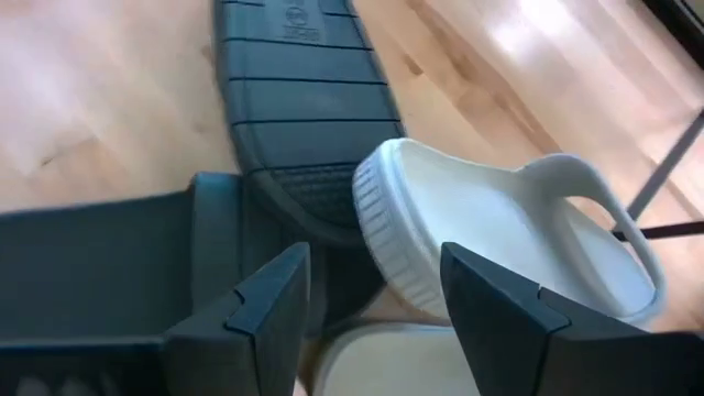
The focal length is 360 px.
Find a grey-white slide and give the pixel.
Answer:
(501, 235)

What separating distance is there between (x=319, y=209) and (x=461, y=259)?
0.090 meters

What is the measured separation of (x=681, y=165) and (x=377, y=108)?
33.7cm

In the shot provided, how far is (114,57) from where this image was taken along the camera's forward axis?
0.770 feet

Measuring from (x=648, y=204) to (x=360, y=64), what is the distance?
303mm

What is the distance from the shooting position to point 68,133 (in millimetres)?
218

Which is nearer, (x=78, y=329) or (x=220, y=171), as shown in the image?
(x=78, y=329)

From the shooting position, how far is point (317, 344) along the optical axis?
225mm

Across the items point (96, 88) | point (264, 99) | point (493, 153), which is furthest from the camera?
point (493, 153)

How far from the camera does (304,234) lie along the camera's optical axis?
0.578ft

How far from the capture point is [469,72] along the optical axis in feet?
0.998

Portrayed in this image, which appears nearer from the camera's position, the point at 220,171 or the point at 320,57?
the point at 320,57

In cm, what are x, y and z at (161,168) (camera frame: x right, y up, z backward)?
(-12.1, 1.9, -22.7)

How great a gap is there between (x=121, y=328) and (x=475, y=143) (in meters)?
0.271

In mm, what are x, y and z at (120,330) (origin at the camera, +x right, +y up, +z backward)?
(-121, -70, -187)

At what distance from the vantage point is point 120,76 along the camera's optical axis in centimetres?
23.3

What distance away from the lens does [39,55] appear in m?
0.224

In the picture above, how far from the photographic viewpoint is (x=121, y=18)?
24.1cm
